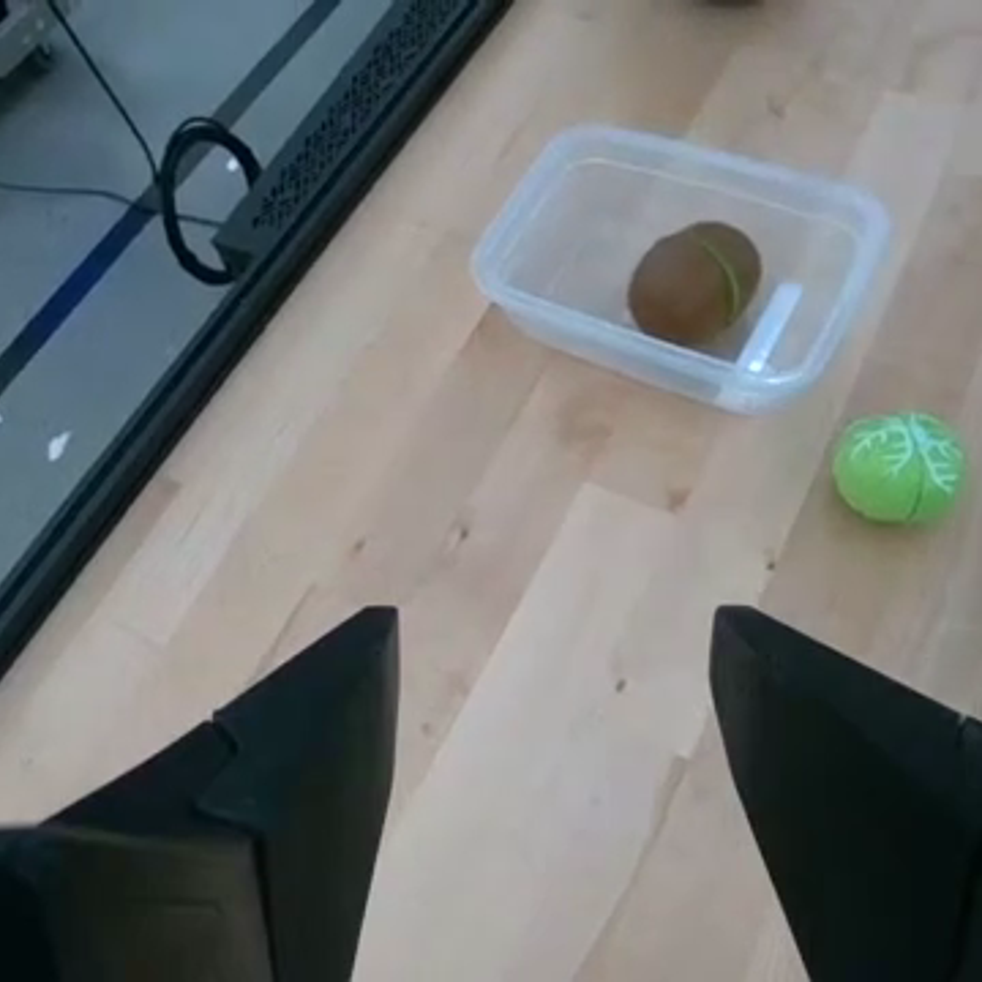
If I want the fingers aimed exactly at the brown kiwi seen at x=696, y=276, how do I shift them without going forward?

right 8.7 centimetres and up 1.3 centimetres

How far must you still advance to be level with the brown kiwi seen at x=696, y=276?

31.7 centimetres

